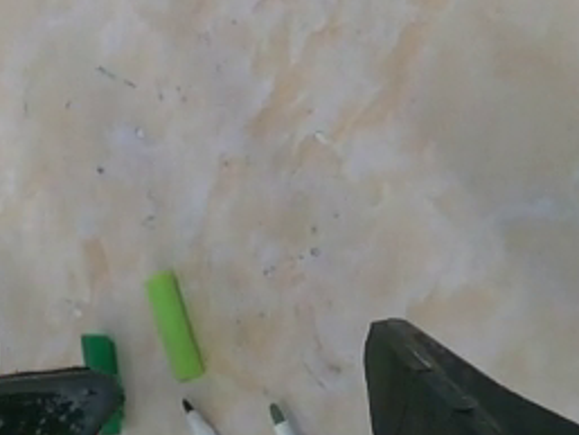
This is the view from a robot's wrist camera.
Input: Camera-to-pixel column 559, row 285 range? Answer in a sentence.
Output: The z-distance from the camera to pixel column 559, row 285 is 0.265 meters.
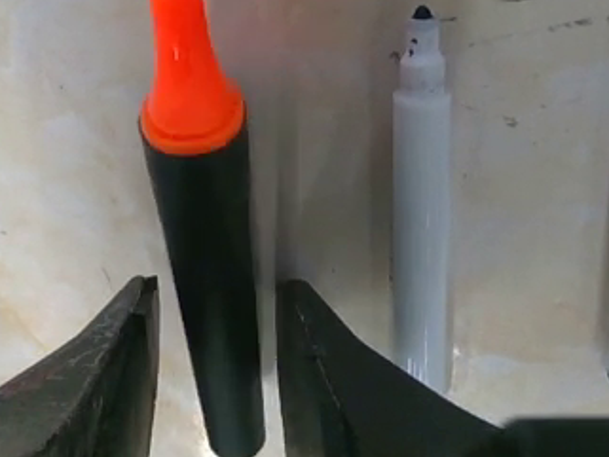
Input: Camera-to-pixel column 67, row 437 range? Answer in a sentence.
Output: The z-distance from the camera to pixel column 67, row 437 is 0.078 meters.
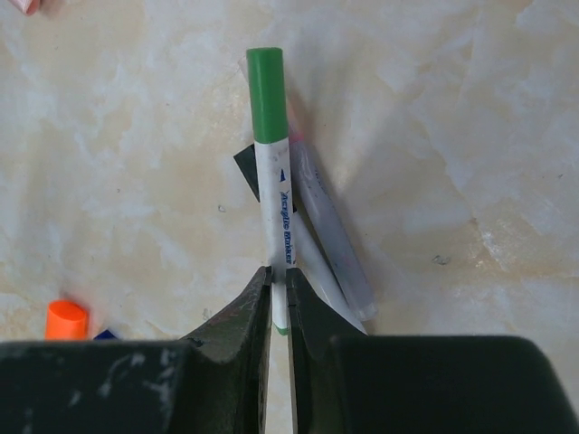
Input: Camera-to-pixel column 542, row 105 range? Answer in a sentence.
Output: The z-distance from the camera to pixel column 542, row 105 is 0.119 meters.
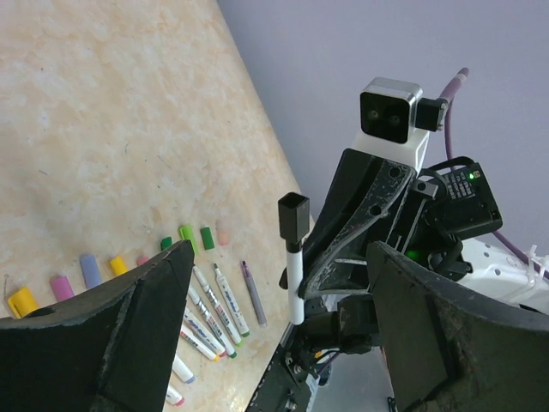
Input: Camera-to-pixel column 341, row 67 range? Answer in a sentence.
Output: The z-distance from the camera to pixel column 341, row 67 is 0.722 meters.
